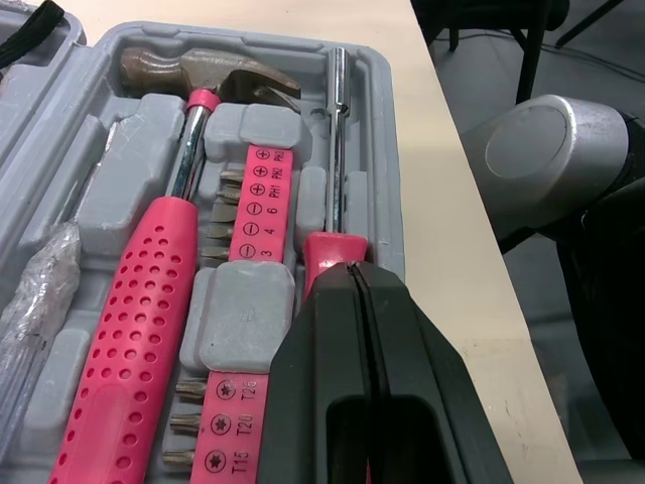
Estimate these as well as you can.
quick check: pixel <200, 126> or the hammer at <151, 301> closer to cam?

the hammer at <151, 301>

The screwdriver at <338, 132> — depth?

14.8cm

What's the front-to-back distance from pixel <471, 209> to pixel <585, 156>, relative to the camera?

9.0cm

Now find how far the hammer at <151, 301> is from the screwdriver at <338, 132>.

8.8cm

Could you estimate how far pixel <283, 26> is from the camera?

20.1cm

